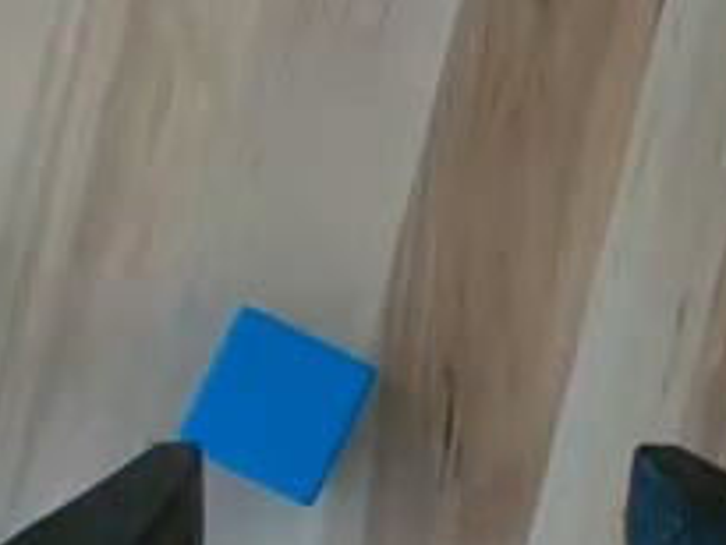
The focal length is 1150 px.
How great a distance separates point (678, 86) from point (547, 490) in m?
0.095

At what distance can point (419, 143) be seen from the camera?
0.259 m

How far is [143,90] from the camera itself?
261 millimetres

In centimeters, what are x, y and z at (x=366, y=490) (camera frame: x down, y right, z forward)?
(4.8, 0.1, 25.2)

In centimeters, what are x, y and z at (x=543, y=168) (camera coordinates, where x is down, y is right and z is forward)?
(-2.3, 4.0, 25.8)

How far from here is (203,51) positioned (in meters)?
0.261

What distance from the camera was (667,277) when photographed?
25.6 cm

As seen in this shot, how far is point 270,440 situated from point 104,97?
0.299 ft

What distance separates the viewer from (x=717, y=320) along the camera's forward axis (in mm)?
255

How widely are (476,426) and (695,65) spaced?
95 millimetres

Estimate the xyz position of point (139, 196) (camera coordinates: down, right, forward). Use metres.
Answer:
(-0.017, -0.051, 0.259)

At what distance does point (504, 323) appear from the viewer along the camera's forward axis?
0.837ft

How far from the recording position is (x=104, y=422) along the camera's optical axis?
9.99 inches

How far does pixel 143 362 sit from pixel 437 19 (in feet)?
0.334

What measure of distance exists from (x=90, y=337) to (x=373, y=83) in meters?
0.086

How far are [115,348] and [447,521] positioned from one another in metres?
0.083

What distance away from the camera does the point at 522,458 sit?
0.828 feet

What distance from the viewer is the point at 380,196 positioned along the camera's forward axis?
25.8 centimetres
